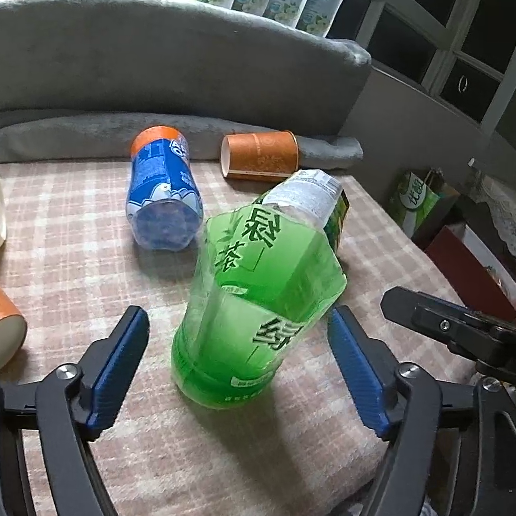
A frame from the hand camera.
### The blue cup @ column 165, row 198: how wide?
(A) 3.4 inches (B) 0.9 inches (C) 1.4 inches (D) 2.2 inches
D

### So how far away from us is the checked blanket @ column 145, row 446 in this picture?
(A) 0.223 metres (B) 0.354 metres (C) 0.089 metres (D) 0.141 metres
D

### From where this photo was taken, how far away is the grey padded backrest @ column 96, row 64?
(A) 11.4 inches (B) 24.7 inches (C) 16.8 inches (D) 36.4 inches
A

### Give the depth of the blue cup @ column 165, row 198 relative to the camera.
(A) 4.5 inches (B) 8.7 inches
B

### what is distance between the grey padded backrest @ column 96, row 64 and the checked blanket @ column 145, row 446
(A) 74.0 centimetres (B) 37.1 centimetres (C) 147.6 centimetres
B

